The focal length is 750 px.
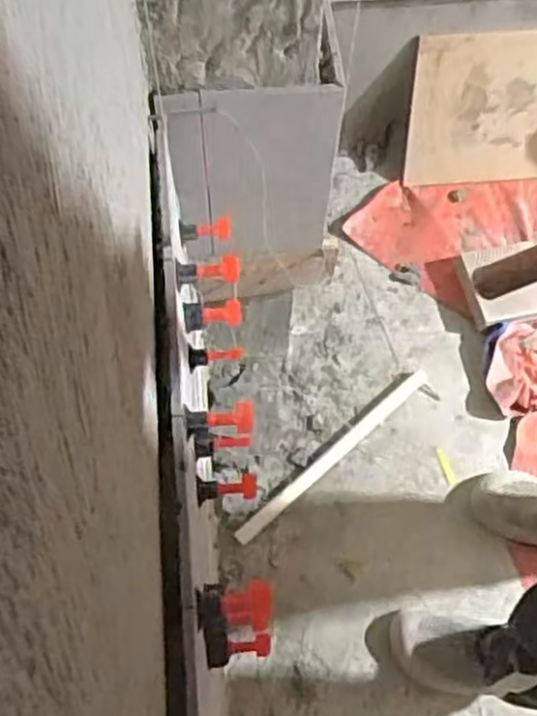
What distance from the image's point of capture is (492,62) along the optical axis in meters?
1.411

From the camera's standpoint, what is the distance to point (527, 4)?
1.307 metres

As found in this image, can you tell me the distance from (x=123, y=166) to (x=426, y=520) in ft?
3.137

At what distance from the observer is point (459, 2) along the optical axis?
4.218ft

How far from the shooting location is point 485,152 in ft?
5.056

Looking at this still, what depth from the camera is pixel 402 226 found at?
5.009 ft

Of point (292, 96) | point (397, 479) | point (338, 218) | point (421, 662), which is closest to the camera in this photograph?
point (292, 96)

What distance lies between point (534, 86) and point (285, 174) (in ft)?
2.677

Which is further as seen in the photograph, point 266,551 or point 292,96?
point 266,551

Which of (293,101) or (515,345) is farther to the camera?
(515,345)

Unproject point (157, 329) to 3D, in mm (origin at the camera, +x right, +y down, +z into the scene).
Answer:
(-97, -25, 652)

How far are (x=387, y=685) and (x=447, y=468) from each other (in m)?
0.375

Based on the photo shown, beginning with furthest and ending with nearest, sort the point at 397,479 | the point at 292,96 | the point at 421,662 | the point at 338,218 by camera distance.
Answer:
the point at 338,218 > the point at 397,479 > the point at 421,662 > the point at 292,96

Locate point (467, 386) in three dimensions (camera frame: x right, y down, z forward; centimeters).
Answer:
(37.3, 5.3, 139.6)

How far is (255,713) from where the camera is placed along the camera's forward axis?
119.0 cm

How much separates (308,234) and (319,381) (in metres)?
0.450

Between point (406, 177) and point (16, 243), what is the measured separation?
140.8cm

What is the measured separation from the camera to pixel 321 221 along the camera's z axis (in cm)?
99.7

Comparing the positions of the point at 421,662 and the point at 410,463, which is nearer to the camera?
the point at 421,662

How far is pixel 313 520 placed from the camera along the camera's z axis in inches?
51.03

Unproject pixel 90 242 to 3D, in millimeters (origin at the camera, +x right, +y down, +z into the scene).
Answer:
(-93, -60, 391)

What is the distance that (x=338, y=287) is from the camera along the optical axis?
1.482 metres

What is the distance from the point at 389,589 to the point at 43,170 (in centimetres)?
110.6
